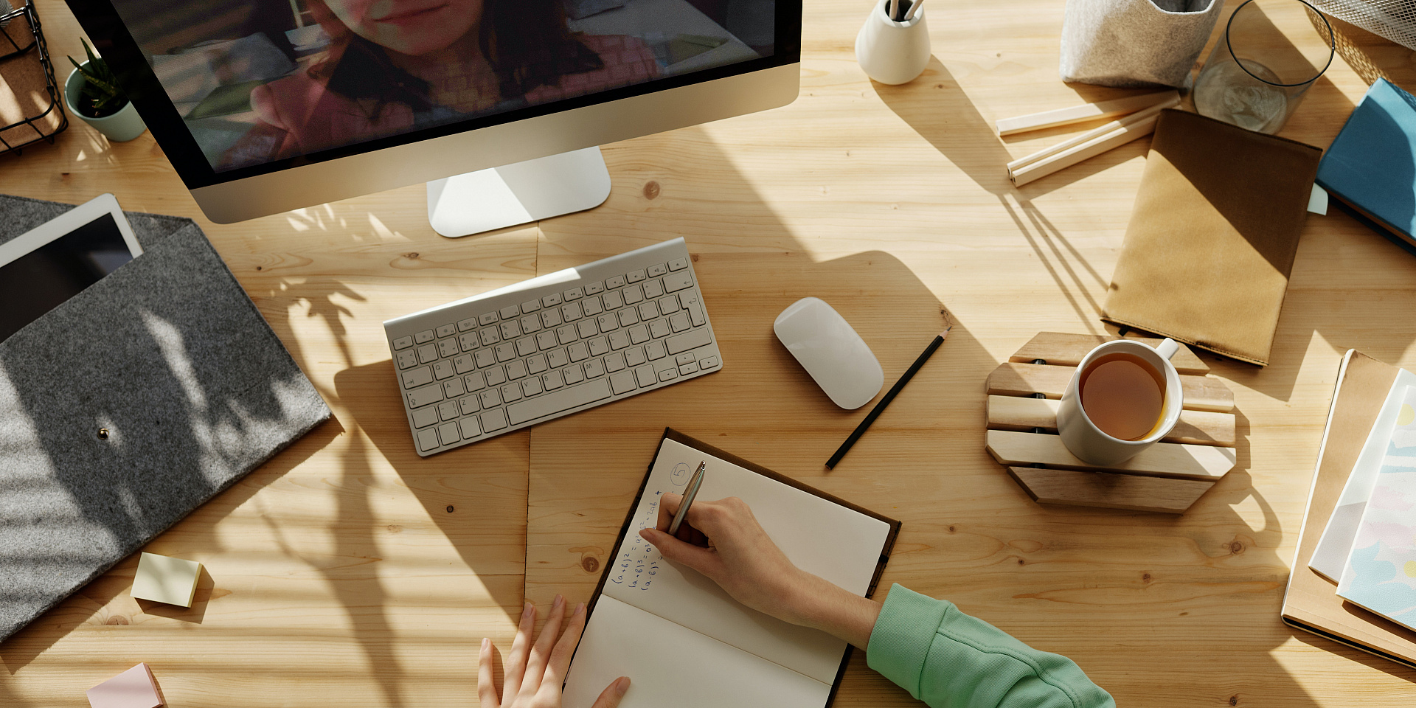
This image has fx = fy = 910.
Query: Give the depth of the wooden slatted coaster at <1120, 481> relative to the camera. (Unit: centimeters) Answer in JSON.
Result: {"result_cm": 75.5}
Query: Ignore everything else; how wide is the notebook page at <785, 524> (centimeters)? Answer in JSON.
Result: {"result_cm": 13.8}
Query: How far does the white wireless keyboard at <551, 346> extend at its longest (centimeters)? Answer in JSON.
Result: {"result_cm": 27.7}
